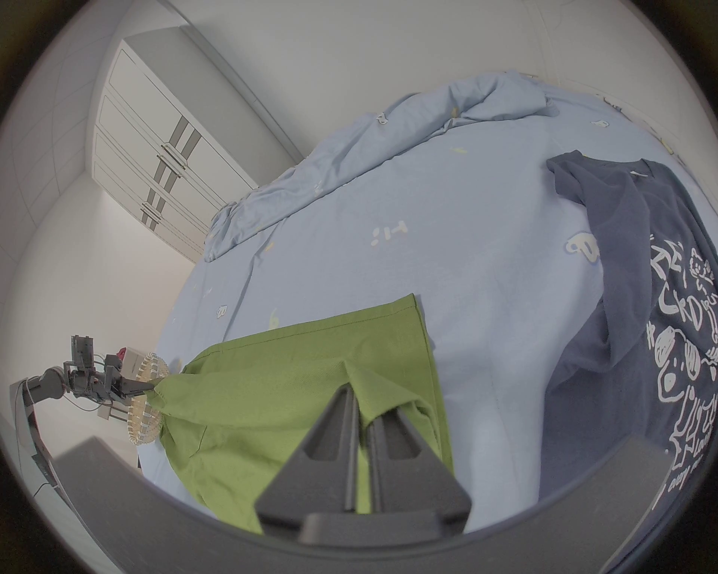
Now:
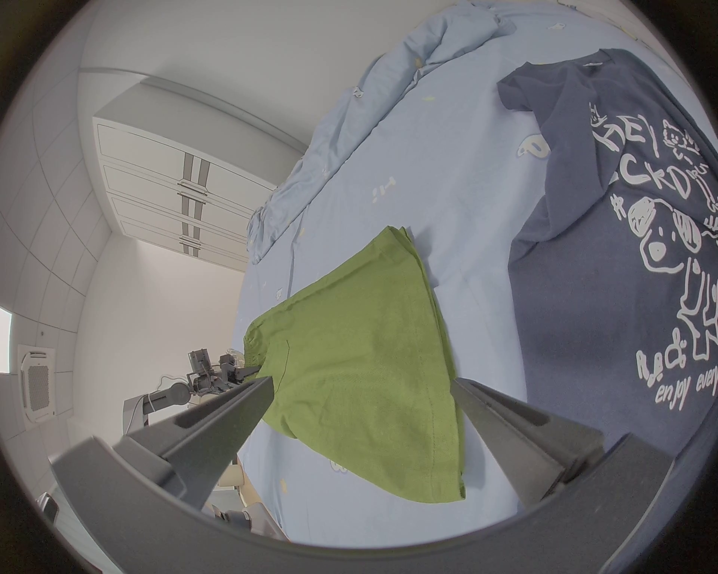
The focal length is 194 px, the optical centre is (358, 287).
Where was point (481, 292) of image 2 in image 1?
[510, 416]
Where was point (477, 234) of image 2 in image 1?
[516, 338]
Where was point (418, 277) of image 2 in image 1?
[428, 375]
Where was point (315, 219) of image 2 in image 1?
[290, 238]
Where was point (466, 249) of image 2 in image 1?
[500, 354]
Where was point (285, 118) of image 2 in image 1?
[292, 122]
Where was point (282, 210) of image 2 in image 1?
[256, 214]
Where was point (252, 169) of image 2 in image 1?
[241, 160]
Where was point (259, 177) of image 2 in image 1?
[244, 170]
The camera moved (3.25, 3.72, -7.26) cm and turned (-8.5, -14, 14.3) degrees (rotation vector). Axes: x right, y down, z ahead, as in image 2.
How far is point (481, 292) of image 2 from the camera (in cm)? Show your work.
Match in image 1: (510, 416)
Lens distortion: too large to triangulate
Estimated depth ~ 14.3 cm
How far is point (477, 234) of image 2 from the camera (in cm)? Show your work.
Match in image 1: (516, 338)
Lens distortion: too large to triangulate
Estimated depth ~ 15.5 cm
